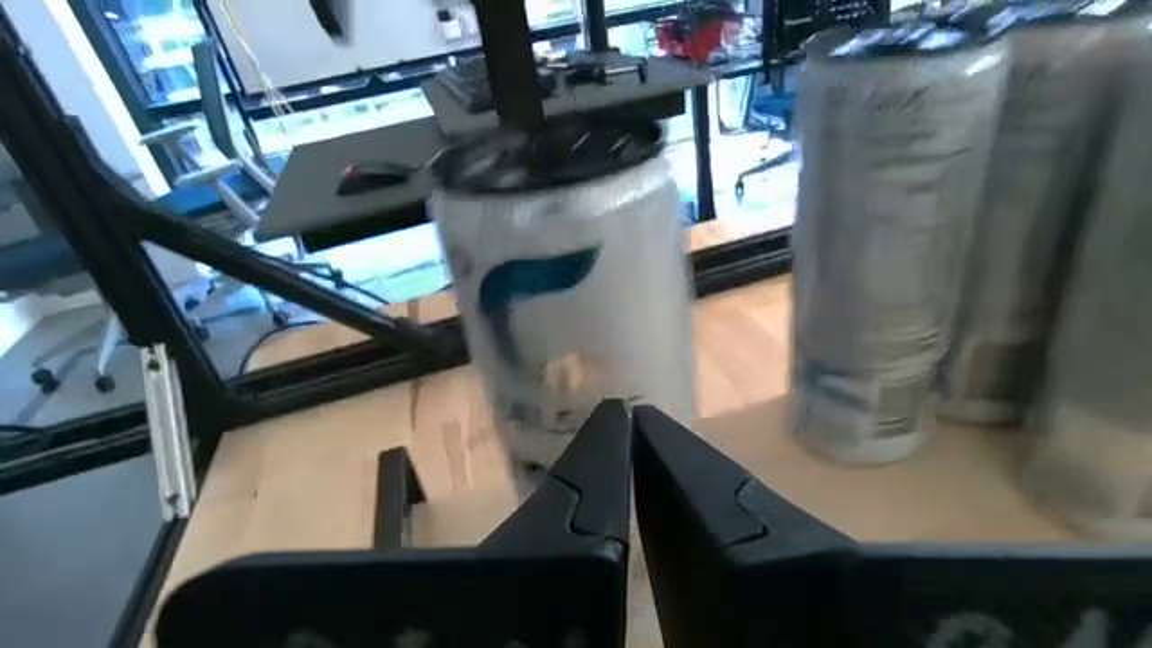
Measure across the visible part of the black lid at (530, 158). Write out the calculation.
Real span ≈ 5.2 cm
Opposite edges: (432, 174), (662, 138)
Span in the image = √((662 - 432)² + (174 - 138)²) = 233 px
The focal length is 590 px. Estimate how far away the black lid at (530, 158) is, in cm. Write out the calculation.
Depth = focal length × real span / span in the image = 590 × 5.2 / 233 = 13.2 cm
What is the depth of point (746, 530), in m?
0.062
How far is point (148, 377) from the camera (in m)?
0.512
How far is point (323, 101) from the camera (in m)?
2.852
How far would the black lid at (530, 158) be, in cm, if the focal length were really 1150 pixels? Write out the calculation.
Depth = focal length × real span / span in the image = 1150 × 5.2 / 233 = 25.7 cm
